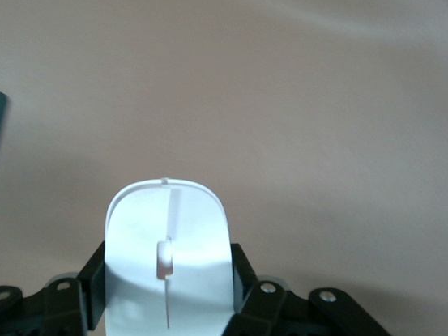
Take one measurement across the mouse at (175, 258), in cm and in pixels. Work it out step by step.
True span ~ 5.5 cm
Opposite edges: (105, 259), (231, 258)
Span in the image = sqrt((231 - 105)**2 + (259 - 258)**2) = 126 px
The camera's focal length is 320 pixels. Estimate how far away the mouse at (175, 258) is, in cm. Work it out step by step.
Depth = focal length * true span / span in the image = 320 * 5.5 / 126 = 14.0 cm
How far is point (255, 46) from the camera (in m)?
0.361
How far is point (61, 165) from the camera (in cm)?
34.7
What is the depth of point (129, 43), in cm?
35.1
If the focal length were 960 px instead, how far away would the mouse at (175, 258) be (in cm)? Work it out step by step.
Depth = focal length * true span / span in the image = 960 * 5.5 / 126 = 41.9 cm
